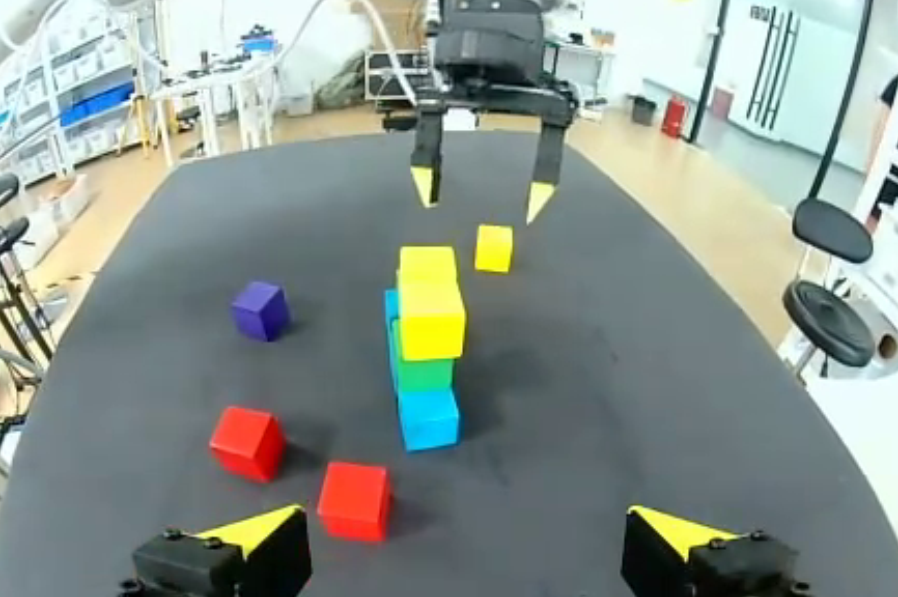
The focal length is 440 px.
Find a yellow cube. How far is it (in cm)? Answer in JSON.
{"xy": [434, 318], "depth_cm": 20.5}
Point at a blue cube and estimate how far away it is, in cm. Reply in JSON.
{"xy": [430, 415], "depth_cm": 23.8}
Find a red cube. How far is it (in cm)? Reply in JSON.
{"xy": [351, 508], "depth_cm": 19.2}
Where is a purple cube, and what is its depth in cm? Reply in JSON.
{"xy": [258, 307], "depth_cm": 28.4}
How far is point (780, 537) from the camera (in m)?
0.222
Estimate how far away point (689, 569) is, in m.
0.071
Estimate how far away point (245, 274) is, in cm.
35.8
